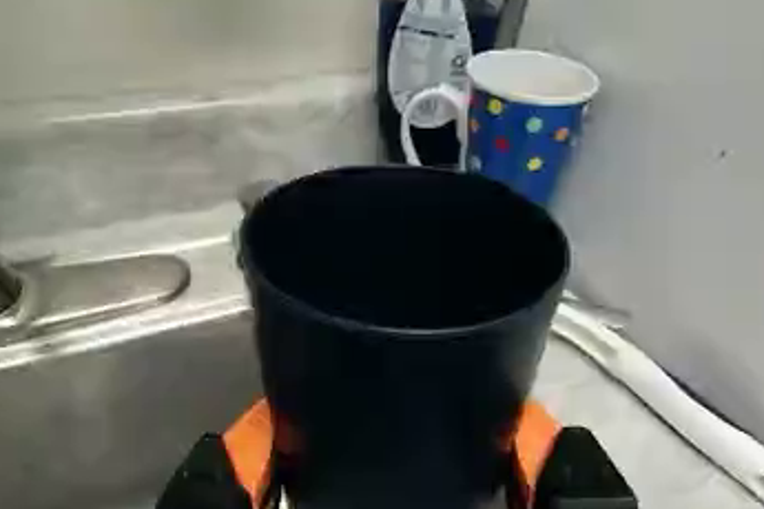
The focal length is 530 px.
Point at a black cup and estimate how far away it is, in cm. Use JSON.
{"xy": [404, 284], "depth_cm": 17.9}
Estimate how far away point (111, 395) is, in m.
0.361
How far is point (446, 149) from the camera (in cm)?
41.0
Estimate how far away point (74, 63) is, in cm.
36.5
